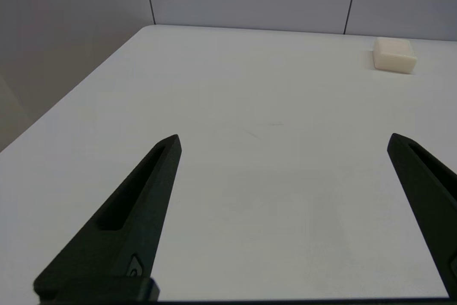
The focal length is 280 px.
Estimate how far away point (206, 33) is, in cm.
55.3
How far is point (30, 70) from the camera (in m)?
0.670
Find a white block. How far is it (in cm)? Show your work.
Position in the image: (395, 58)
Edges: (373, 52), (416, 57)
Size in the image = √((416 - 373)² + (57 - 52)²) = 43 px
Physical size ≈ 6.8 cm
Depth = focal length · physical size / size in the image = 280 · 6.8 / 43 = 44.3 cm
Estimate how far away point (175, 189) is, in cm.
25.2
